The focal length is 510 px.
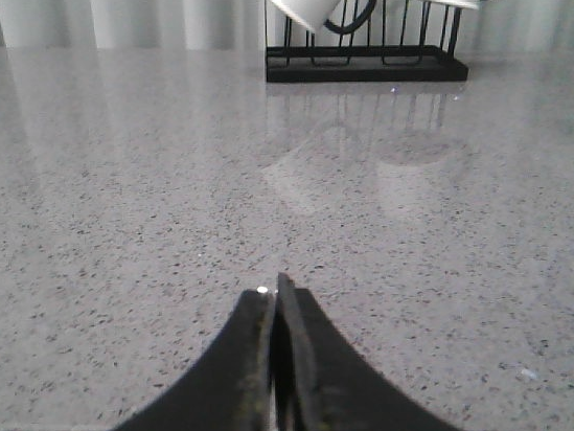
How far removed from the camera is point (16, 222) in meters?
0.30

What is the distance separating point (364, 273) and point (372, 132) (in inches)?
8.20

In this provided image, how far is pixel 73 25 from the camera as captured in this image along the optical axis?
0.74 m

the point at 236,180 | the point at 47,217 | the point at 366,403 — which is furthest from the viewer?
the point at 236,180

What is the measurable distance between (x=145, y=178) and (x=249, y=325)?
0.27 meters

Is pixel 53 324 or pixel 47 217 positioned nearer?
pixel 53 324

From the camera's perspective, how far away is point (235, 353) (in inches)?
3.46

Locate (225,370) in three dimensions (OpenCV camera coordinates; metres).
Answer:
(-0.010, 0.024, 0.081)

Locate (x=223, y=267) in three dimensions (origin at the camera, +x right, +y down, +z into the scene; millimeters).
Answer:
(-32, 26, 258)

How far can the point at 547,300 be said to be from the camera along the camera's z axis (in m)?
0.24

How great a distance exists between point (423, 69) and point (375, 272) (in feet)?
1.27

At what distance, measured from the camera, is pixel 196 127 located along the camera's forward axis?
1.457 ft

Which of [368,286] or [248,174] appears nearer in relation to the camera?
[368,286]

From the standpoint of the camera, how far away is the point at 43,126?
0.44m

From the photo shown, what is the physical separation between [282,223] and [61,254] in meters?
0.12

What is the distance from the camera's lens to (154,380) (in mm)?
193

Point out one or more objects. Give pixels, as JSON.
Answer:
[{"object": "black rack", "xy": [367, 63]}]

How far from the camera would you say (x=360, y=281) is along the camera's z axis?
0.25m
